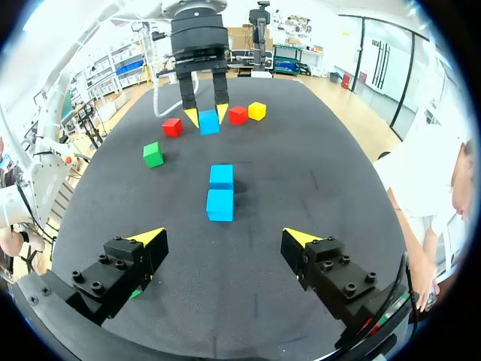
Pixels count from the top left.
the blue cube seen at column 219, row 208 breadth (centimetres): 3.0
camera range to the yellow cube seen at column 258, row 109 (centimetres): 32.7
